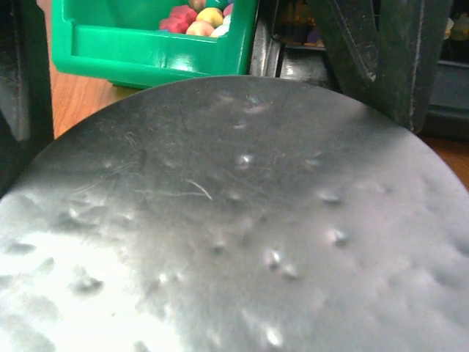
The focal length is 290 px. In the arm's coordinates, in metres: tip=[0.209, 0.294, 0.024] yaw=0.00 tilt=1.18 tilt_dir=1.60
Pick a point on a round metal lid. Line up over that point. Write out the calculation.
Round metal lid: at (237, 214)
Spot straight below the gripper: (238, 277)
Gap right in the picture ≈ 0.004 m
Gap up in the picture ≈ -0.010 m, after correcting for the viewing angle (in raw pixels, the point is above the landing spot)
Picture right, in the arm's axes = (cos(yaw), sin(yaw)) = (cos(0.00), sin(0.00)) = (1.000, 0.000)
Picture up, in the arm's axes = (-sin(yaw), cos(yaw)) = (0.000, 1.000)
Move = gap right * picture right + gap up * picture up = 0.004 * (1.000, 0.000) + (-0.010) * (0.000, 1.000) = (0.004, -0.010) m
New position = tip + move = (0.209, 0.294) + (0.004, -0.010) = (0.213, 0.284) m
Distance to move = sqrt(0.004^2 + (-0.010)^2) = 0.011 m
Lined up already (within 0.02 m)? 0.011 < 0.02, so yes
